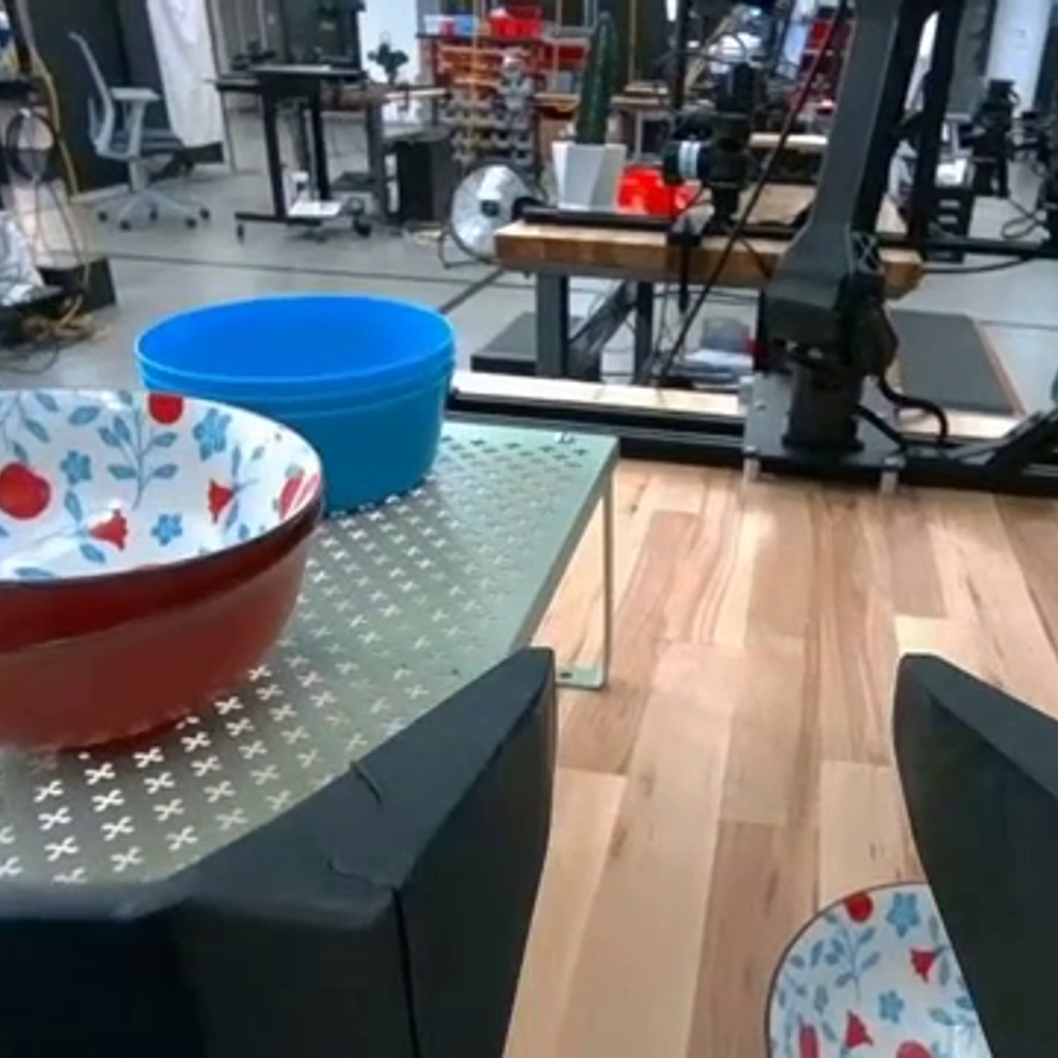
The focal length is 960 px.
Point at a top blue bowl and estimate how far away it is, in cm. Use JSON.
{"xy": [312, 342], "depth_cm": 42.4}
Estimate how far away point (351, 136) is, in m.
5.354
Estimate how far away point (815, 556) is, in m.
0.644
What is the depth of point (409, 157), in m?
5.211
